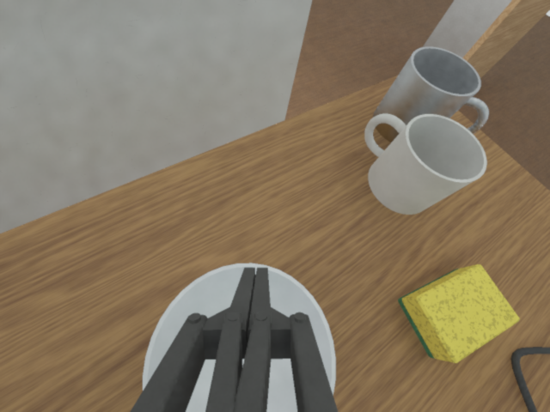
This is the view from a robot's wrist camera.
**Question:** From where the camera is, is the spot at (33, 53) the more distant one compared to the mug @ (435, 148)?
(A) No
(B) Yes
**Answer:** B

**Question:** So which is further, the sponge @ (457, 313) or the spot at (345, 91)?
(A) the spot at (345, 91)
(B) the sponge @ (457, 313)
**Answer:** A

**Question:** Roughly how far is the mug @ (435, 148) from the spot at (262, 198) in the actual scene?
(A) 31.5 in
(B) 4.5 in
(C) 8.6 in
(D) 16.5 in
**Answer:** C

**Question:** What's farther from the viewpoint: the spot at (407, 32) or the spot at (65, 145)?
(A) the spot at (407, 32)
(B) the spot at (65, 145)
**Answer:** A

